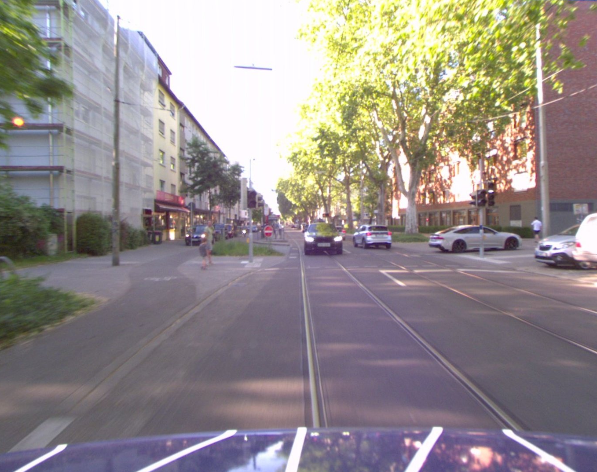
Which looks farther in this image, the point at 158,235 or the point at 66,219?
the point at 158,235

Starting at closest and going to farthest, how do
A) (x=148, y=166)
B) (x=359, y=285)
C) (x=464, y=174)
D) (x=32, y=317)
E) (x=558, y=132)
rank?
(x=32, y=317) < (x=359, y=285) < (x=148, y=166) < (x=558, y=132) < (x=464, y=174)

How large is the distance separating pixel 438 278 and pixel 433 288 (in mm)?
1837

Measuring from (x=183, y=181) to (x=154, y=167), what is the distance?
22.1 feet

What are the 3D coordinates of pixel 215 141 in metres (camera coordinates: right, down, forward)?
(-13.56, -15.32, 65.14)

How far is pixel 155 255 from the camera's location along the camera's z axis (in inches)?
862

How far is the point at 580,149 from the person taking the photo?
34171 millimetres

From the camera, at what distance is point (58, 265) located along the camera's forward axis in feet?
54.9

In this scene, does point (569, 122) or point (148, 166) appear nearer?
point (148, 166)

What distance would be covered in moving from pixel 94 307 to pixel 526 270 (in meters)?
13.3

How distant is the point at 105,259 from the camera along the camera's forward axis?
19.4 m

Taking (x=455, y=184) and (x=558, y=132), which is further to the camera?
(x=455, y=184)

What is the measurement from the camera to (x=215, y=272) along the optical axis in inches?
576

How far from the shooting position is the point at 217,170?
38909 millimetres

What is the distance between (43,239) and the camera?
16.6m

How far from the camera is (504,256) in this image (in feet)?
60.3

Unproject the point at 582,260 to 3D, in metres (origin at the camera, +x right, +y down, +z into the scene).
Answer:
(8.29, 0.70, 11.63)

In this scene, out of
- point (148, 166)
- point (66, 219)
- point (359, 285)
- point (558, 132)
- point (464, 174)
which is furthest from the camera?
point (464, 174)

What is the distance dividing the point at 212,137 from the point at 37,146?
139 feet

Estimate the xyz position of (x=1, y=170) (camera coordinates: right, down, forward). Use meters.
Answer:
(-13.93, -3.05, 18.81)

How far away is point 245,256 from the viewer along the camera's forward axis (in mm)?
20465

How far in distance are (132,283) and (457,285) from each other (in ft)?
29.9

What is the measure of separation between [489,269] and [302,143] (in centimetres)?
4731
